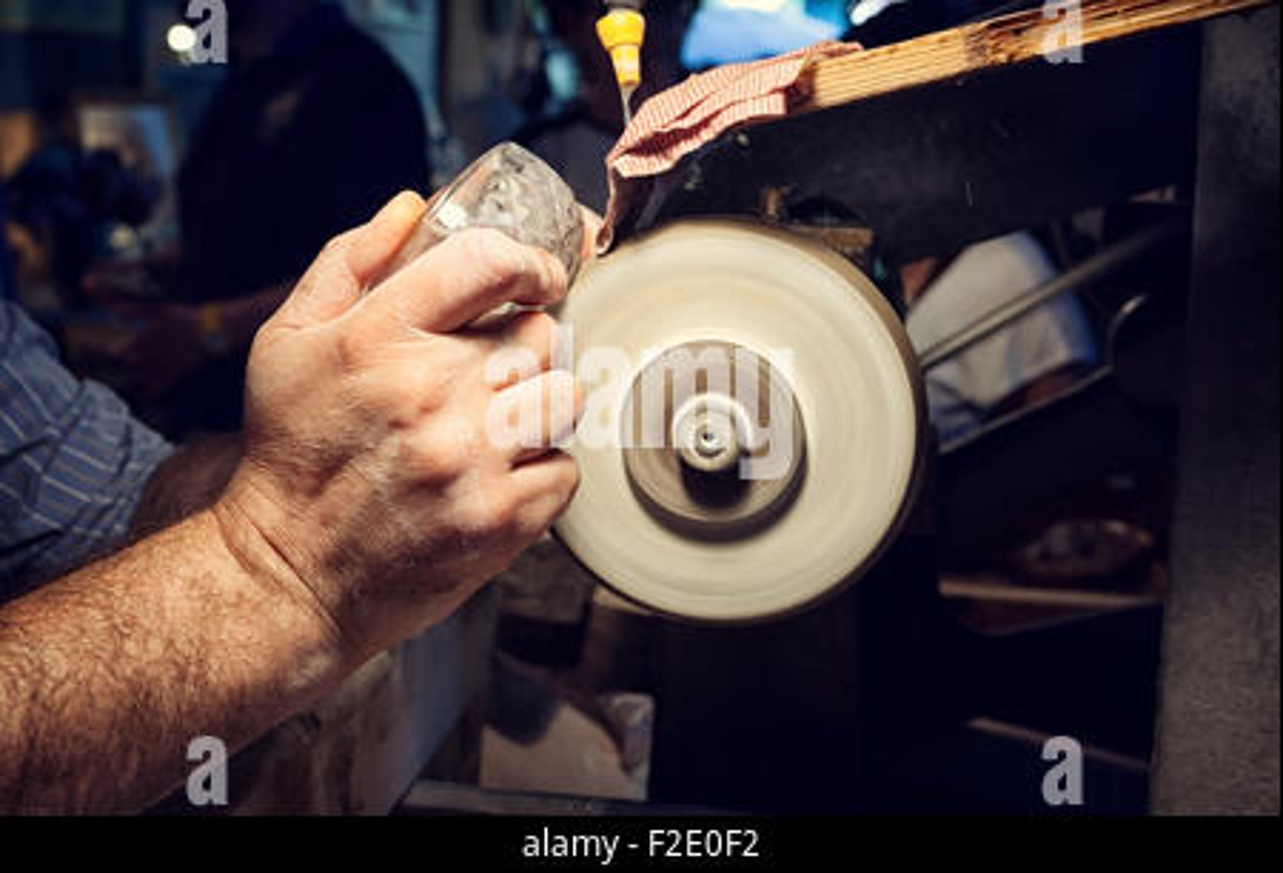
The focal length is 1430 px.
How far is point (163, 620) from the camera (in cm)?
53.5
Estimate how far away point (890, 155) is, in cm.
64.5
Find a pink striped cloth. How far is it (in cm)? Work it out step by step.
Location: (702, 121)
Edges: (597, 238), (856, 44)
Apparent size = sqrt((856 - 597)**2 + (238 - 44)**2) = 324 px
Actual size ~ 12.1 cm
Depth = focal length * actual size / apparent size = 1430 * 12.1 / 324 = 53.4 cm
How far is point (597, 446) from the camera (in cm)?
56.7
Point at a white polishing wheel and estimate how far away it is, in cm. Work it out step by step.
Location: (719, 435)
Edges: (731, 221), (745, 620)
Apparent size = sqrt((745 - 731)**2 + (620 - 221)**2) = 399 px
Actual size ~ 15.5 cm
Depth = focal length * actual size / apparent size = 1430 * 15.5 / 399 = 55.6 cm
